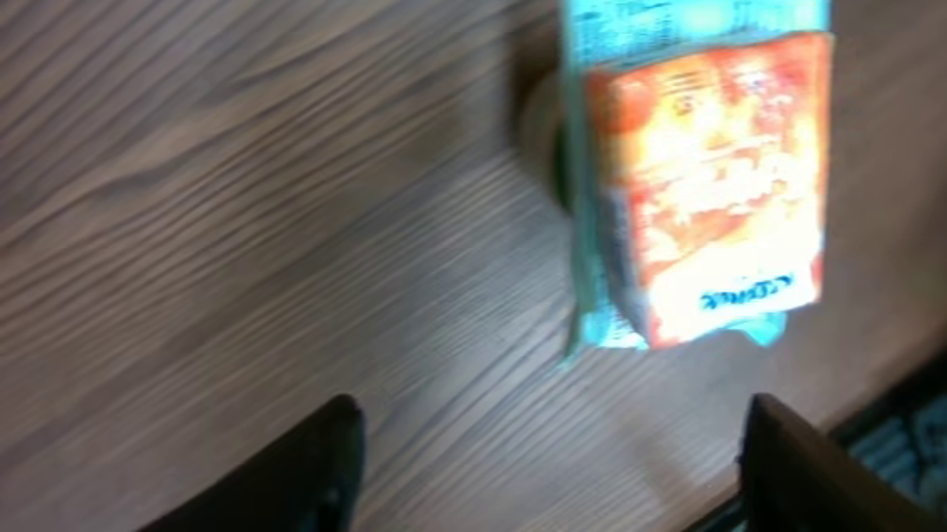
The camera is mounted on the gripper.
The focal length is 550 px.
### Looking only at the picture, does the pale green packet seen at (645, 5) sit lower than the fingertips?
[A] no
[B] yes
A

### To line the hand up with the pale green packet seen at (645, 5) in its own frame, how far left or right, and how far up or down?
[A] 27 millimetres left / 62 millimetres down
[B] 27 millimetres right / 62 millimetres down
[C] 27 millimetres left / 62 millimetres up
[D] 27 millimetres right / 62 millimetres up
D

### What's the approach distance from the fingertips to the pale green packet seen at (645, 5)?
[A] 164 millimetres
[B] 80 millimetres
B

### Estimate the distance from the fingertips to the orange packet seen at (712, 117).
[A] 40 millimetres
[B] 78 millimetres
B

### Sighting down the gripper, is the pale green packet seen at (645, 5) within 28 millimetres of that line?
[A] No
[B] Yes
A

